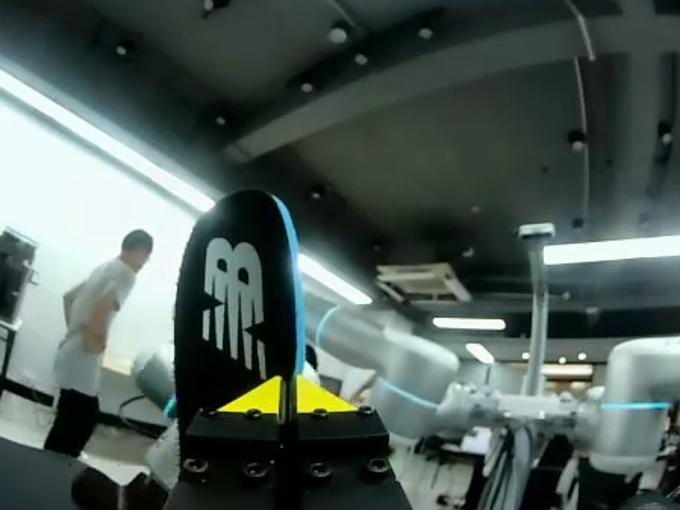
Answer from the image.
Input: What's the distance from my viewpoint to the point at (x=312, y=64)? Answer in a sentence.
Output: It's about 2.18 m away.
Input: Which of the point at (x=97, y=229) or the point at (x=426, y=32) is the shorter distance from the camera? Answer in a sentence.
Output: The point at (x=426, y=32) is the nearer one.
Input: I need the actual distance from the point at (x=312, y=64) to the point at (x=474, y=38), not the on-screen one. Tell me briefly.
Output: 1.30 m or so.
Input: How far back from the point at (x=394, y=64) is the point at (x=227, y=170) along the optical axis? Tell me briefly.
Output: Around 1.54 m, I think.
